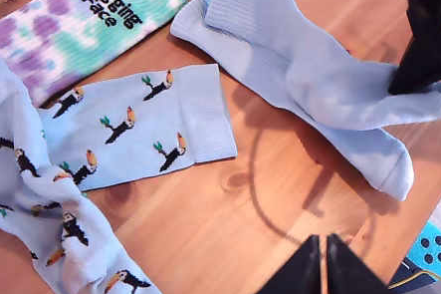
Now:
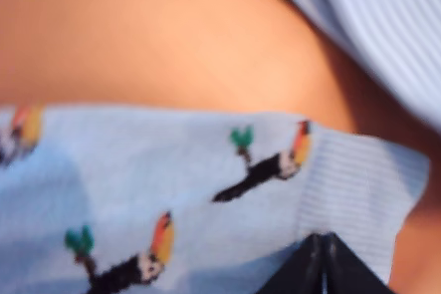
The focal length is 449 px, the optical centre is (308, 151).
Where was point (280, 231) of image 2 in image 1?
[225, 152]
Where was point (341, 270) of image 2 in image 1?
on the gripper
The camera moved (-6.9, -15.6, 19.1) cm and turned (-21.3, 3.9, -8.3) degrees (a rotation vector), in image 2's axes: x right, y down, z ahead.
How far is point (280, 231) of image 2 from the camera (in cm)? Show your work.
In image 1: (225, 152)
Lens distortion: small
Without the rotation = (225, 152) rotated by (21.3, -3.9, 8.3) degrees = (199, -40)
Parallax in y = -40 - 231 = -271 px
Pixels from centre = -40 - 151 = -191 px
Depth = (focal length · move down - pixels from centre · move ahead) / parallax = (449 · (-15.6) - (-191) · 19.1) / (-271) = (-7004.4 - (-3648.1)) / (-271) = -3356.3 / (-271) = 12.4 cm
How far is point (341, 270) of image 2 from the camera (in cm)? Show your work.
In image 1: it moves with the camera, so can't triangulate
Estimated depth ≈ 10.6 cm
